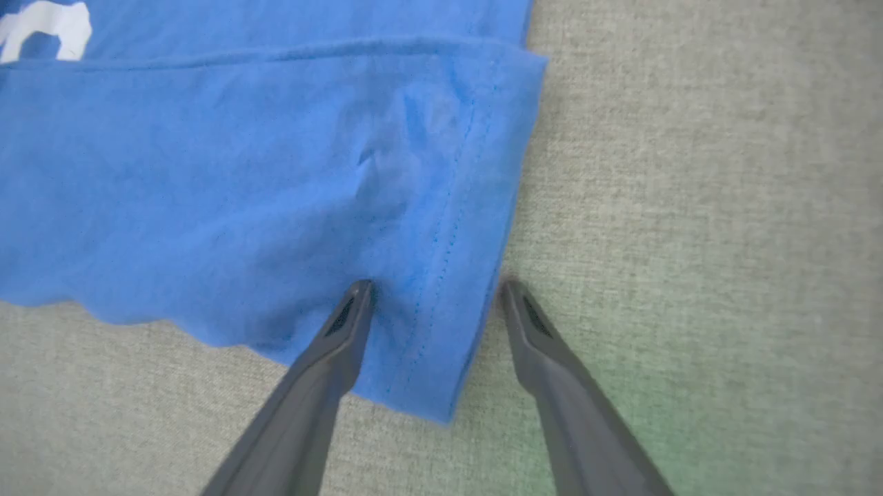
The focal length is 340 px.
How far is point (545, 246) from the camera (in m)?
0.094
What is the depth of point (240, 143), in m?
0.111
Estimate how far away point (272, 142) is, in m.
0.109
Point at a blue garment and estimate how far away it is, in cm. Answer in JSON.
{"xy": [250, 176], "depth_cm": 11.0}
